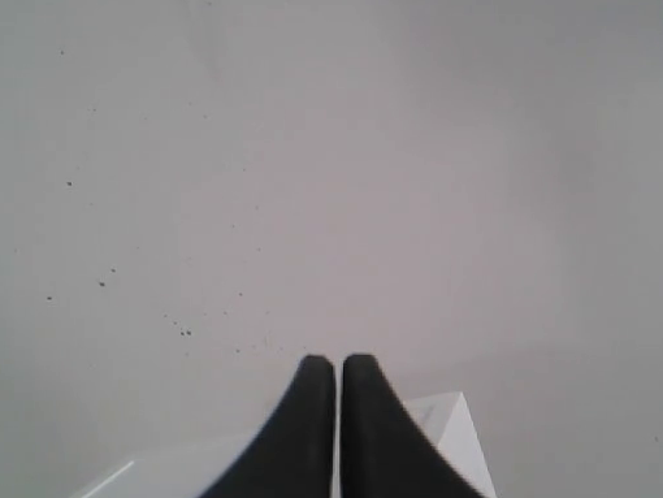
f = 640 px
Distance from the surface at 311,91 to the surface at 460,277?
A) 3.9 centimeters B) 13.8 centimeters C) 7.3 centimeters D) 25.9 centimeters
D) 25.9 centimeters
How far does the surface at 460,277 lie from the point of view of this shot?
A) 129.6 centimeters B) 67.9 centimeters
B) 67.9 centimeters
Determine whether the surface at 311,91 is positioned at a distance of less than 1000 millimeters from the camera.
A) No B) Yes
B) Yes
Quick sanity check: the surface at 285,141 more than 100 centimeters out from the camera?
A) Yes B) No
B) No
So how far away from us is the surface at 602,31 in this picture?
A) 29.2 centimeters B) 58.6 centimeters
B) 58.6 centimeters
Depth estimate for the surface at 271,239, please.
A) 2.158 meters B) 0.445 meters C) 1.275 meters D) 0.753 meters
D) 0.753 meters
